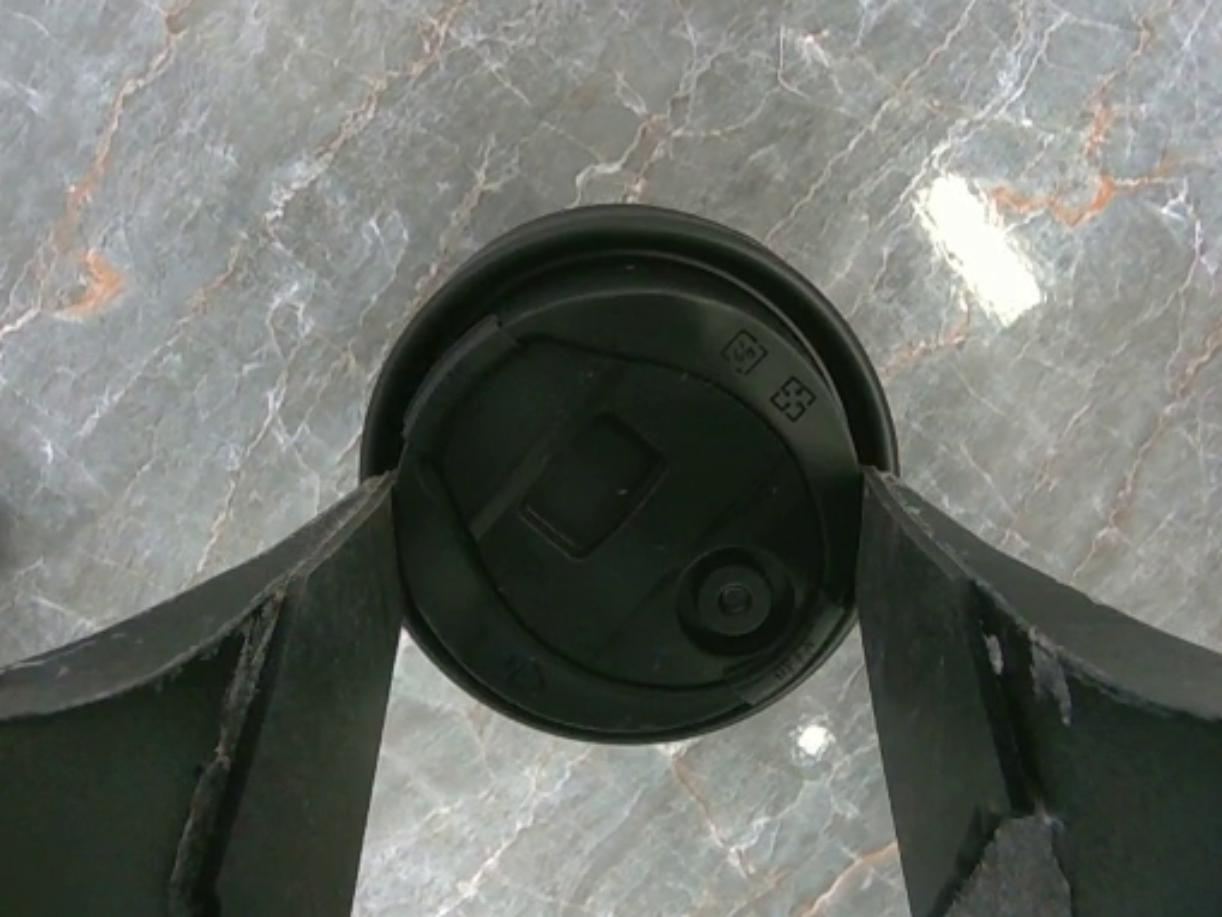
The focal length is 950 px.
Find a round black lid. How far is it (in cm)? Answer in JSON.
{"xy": [627, 423], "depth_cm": 14.1}
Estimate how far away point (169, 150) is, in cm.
23.8
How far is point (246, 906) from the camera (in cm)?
8.2
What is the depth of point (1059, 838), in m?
0.074
